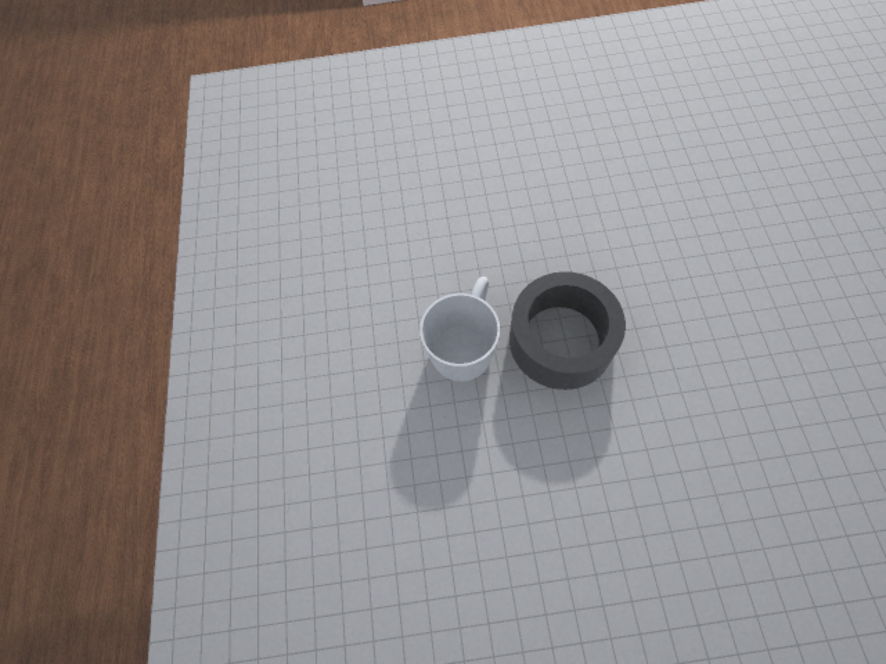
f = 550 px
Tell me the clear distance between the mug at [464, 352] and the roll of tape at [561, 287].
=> 0.5 in
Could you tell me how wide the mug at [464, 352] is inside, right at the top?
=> 2.7 in
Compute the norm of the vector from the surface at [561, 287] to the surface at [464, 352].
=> 4.6 in
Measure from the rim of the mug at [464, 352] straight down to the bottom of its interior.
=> 2.2 in
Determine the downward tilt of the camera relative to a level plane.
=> 66°
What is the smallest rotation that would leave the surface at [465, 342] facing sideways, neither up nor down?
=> 90°
